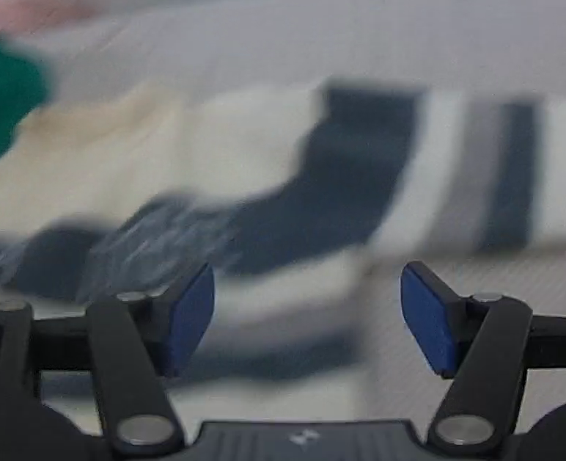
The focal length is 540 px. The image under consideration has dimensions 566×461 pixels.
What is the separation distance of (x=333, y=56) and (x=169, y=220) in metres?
0.266

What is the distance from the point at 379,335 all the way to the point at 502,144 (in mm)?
155

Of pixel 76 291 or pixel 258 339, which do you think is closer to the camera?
pixel 258 339

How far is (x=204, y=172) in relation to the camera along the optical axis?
0.426 metres

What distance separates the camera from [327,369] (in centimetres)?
28.1

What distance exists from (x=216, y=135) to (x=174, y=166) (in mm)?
46

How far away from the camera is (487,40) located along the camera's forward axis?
48.9 cm

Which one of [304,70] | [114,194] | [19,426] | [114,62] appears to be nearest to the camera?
[19,426]

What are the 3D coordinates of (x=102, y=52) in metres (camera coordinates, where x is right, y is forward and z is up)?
(-0.269, 0.740, 0.253)

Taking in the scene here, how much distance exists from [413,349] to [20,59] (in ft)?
2.227

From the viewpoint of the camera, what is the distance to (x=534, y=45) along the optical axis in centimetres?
45.9

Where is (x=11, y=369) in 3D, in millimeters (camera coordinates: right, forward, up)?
(-41, 73, -22)

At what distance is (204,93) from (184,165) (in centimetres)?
15.2

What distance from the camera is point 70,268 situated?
40.1 cm

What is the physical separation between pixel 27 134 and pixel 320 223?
1.224 feet

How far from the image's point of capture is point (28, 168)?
1.721 feet

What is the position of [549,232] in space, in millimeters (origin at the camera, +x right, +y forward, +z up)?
(160, 302, -5)

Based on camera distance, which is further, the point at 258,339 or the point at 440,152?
the point at 440,152

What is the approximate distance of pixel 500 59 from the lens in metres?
0.459

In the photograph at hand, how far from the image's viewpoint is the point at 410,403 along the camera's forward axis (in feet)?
0.872

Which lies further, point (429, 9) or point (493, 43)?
point (429, 9)

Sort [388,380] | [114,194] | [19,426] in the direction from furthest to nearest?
1. [114,194]
2. [388,380]
3. [19,426]

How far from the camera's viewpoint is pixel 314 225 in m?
0.354
